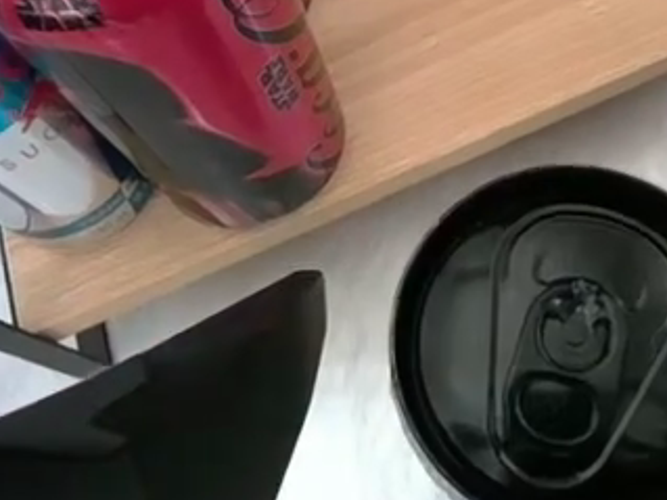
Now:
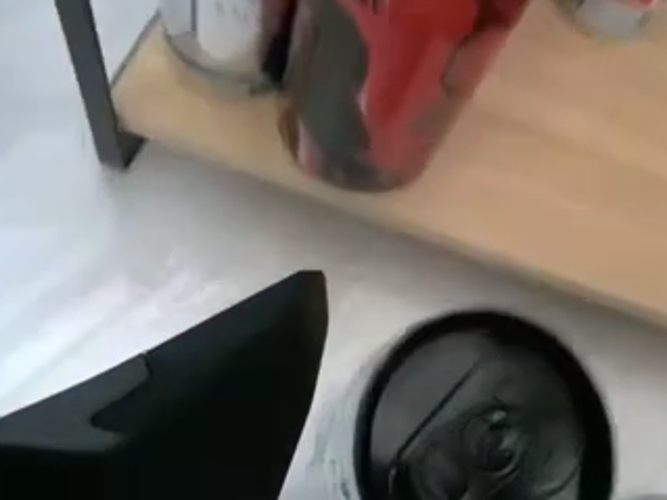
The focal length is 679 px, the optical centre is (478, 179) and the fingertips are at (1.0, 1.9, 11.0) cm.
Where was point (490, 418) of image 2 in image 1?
[553, 309]
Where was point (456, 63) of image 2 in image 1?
[243, 4]
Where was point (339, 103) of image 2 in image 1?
[199, 144]
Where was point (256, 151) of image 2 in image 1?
[189, 251]
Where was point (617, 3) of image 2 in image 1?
out of view
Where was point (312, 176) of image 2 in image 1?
[254, 228]
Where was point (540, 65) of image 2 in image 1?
out of view
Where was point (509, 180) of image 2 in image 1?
[430, 71]
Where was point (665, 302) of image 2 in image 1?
[656, 45]
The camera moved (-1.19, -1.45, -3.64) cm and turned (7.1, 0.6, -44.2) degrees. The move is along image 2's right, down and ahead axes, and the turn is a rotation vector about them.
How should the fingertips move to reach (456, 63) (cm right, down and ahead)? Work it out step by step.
Match in image 1: (243, 4)
Lens distortion: small
Without the rotation = (243, 4) rotated by (-7.1, -0.6, 44.2) degrees = (397, -28)
Shift in y = -28 - 63 = -91 px
Pixels from centre = -28 - 179 = -207 px
Depth = (focal length * move down - pixels from centre * move ahead) / shift = (679 * (-1.45) - (-207) * (-3.64)) / (-91) = (-984.55 - 753.48) / (-91) = -1738.03 / (-91) = 19.1 cm
Right of the camera = (x - centre x) * depth / focal length = (456 - 478) * 19.1 / 679 = -0.6 cm
Down from the camera = (y - centre y) * depth / focal length = (63 - 179) * 19.1 / 679 = -3.3 cm
Offset = (right, down, depth) - fingertips = (-0.6, -3.3, 19.1) - (1.0, 1.9, 11.0) = (-1.6, -5.2, 8.1) cm
Would closing now pinch that exact spot? no
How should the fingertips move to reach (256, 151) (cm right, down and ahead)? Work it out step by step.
Match in image 1: (189, 251)
Lens distortion: small
Without the rotation = (189, 251) rotated by (-7.1, -0.6, 44.2) degrees = (182, 102)
Shift in x = 182 - 256 = -74 px
Pixels from centre = 182 - 478 = -296 px
Depth = (focal length * move right - pixels from centre * move ahead) / shift = (679 * (-1.19) - (-296) * (-3.64)) / (-74) = (-808.01 - 1077.44) / (-74) = -1885.45 / (-74) = 25.5 cm
Right of the camera = (x - centre x) * depth / focal length = (256 - 478) * 25.5 / 679 = -8.3 cm
Down from the camera = (y - centre y) * depth / focal length = (151 - 179) * 25.5 / 679 = -1.1 cm
Offset = (right, down, depth) - fingertips = (-8.3, -1.1, 25.5) - (1.0, 1.9, 11.0) = (-9.3, -3.0, 14.5) cm
Would closing now pinch that exact spot? no
